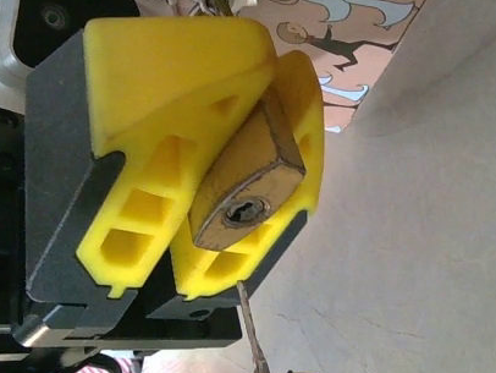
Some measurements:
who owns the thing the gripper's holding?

Can't tell from the photo.

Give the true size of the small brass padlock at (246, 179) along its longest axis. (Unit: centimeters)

3.2 centimeters

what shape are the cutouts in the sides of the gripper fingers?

They're roughly four-sided, with slanted edges.

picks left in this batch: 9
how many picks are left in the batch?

There are 9 picks left in the batch.

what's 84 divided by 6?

14

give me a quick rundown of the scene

A gripper with yellow fingers on black mounts is holding a worn, brass-coloured padlock with a keyhole facing the camera. Behind it is a plain greyish surface, with a cartoon-style picture of a running figure near the top. A thin brownish stick-like thing is visible near the bottom.

